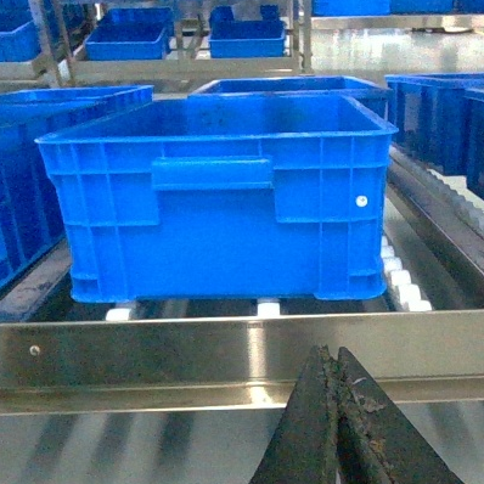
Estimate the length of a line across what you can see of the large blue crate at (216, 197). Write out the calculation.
True size ≈ 29.5 cm
Opposite edges: (60, 199), (383, 196)
Size in pixels = sqrt((383 - 60)^2 + (199 - 196)^2) = 323 px
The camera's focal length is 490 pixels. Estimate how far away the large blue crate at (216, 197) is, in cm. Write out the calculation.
Depth = focal length * true size / size in pixels = 490 * 29.5 / 323 = 44.8 cm
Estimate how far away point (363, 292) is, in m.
0.47
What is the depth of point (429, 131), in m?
0.97
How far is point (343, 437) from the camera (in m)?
0.08
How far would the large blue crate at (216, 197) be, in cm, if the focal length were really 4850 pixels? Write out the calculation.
Depth = focal length * true size / size in pixels = 4850 * 29.5 / 323 = 443.0 cm
